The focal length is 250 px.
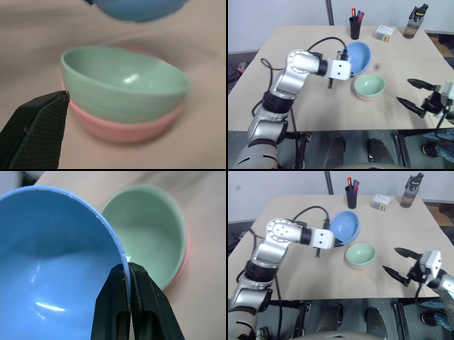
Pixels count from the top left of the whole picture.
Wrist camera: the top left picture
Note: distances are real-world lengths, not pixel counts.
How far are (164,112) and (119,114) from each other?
4.2cm

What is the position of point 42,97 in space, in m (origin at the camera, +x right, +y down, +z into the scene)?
(-0.025, 0.004, 0.090)

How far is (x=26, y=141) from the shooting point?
0.216 ft

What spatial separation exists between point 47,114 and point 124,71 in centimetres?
24.0

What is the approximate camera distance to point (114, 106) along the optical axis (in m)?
0.21

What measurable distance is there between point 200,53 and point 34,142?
1.323 ft

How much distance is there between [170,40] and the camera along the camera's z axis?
447 millimetres

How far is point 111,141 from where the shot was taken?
0.26 m

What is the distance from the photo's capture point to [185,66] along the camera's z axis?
0.39m

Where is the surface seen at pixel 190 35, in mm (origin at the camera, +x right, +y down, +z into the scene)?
(154, -97, 471)

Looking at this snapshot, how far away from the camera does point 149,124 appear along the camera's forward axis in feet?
0.73

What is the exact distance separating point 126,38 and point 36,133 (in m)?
0.37

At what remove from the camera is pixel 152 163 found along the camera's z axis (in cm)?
24.6

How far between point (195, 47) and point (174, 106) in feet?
0.80

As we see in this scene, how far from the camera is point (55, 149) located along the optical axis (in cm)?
8.6

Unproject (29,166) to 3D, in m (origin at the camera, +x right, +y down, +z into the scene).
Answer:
(-0.022, 0.021, 0.067)

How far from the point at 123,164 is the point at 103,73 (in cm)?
11.3

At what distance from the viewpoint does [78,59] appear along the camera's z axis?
0.908 feet
